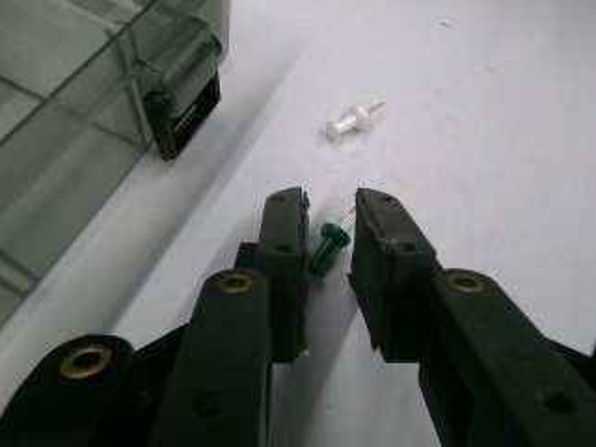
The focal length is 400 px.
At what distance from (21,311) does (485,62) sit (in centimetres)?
17.7

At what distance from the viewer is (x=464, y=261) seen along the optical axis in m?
0.117

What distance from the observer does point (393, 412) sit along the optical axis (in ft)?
0.312

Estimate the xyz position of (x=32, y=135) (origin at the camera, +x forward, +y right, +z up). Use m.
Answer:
(0.071, -0.047, 0.016)

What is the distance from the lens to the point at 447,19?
170 millimetres

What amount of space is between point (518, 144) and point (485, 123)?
0.046 feet

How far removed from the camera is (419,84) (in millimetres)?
149

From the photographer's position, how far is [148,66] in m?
0.088

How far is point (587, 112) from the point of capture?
6.24 inches

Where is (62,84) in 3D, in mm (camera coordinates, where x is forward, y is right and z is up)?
(73, -43, 25)

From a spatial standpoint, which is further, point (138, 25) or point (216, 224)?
point (216, 224)

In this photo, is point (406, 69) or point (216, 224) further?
point (406, 69)

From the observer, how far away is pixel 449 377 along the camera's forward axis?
6.5cm

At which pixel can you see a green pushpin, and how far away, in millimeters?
[328, 248], 99 millimeters

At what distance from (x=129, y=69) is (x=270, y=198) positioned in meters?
0.041

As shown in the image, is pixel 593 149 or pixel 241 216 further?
pixel 593 149

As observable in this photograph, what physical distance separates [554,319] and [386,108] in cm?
8.4

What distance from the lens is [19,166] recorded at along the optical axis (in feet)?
0.235

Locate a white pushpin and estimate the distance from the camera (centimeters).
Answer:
(352, 121), 13.1 centimeters
